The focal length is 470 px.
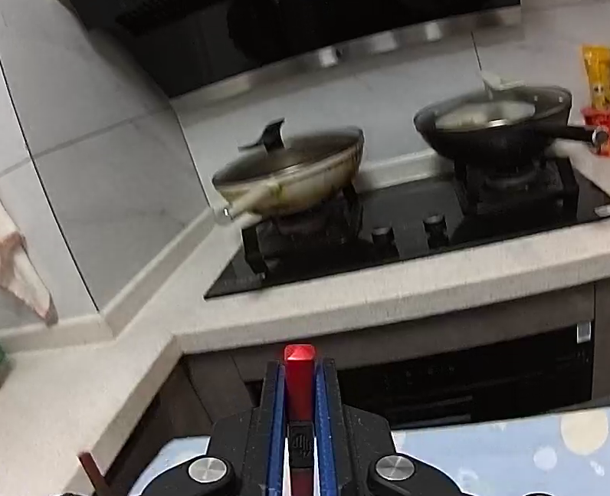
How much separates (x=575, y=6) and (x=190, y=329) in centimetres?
114.4

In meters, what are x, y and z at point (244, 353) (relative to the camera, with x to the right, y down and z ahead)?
(-0.099, 0.172, 0.764)

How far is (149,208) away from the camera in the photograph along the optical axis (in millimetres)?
1025

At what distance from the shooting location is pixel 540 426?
416mm

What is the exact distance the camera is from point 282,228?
0.971 metres

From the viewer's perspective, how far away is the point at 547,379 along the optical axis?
0.690 metres

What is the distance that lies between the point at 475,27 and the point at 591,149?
0.393 m

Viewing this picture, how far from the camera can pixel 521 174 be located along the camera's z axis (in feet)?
2.757

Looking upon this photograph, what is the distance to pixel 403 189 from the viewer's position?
1.078 meters

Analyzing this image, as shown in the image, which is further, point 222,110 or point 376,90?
point 222,110

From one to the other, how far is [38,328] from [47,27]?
1.956 feet

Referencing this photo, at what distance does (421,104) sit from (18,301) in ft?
3.339

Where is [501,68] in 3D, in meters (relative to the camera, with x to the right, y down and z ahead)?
(0.480, -0.441, 1.035)

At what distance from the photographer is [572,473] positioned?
360 millimetres

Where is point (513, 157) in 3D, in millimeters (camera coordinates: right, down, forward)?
(378, -165, 793)

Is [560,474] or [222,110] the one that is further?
[222,110]

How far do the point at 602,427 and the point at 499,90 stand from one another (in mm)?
604

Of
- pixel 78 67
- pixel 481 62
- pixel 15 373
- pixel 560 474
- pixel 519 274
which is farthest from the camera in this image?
pixel 481 62

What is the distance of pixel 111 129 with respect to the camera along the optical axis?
3.062 feet

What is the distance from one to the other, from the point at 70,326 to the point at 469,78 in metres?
1.043

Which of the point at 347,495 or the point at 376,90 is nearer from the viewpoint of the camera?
the point at 347,495

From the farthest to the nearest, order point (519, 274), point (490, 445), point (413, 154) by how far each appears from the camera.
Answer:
1. point (413, 154)
2. point (519, 274)
3. point (490, 445)

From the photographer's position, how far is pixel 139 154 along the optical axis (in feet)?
3.377
